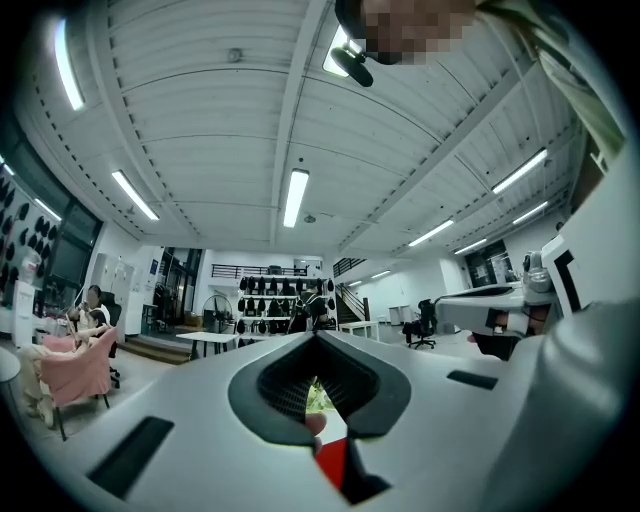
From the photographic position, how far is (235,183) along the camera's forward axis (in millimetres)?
1981

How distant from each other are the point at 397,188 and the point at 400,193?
0.112 meters

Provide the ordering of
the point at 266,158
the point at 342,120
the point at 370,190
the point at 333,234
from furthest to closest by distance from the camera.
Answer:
the point at 333,234 → the point at 370,190 → the point at 266,158 → the point at 342,120

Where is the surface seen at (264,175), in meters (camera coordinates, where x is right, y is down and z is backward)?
(-0.727, -1.126, -1.897)

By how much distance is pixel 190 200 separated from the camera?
85.65 inches

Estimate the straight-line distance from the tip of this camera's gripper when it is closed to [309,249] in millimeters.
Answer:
3984

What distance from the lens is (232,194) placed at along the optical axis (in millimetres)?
2187

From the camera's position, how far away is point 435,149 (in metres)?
1.371

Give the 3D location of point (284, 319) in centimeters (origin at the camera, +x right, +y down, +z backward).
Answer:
(-62.7, 123.8, -278.2)

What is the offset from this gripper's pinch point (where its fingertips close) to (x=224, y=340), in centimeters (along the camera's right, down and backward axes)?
(-121.3, 105.3, -153.4)

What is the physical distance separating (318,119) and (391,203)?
1.767m

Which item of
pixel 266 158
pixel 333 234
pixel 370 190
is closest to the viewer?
pixel 266 158

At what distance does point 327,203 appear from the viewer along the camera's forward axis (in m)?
2.484

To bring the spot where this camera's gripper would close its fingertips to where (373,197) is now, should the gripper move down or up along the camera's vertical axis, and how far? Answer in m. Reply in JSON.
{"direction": "up", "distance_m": 1.020}

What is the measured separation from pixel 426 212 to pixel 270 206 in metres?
2.960

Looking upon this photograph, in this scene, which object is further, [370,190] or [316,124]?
[370,190]

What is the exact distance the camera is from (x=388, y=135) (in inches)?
52.37

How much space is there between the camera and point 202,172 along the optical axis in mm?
1699

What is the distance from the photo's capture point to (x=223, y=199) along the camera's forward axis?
2266 mm

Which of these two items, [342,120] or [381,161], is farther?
[381,161]

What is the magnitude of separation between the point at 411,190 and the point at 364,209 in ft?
2.830

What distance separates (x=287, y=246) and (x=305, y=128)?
9.536 feet

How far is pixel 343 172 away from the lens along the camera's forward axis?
1.872m

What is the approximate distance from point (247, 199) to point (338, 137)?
171.5cm

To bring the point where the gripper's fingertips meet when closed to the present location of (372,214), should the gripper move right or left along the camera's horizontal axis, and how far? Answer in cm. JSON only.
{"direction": "right", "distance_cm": 105.9}

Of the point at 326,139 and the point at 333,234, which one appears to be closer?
the point at 326,139

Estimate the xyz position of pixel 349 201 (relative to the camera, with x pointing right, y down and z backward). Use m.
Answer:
(0.549, -0.918, -2.416)
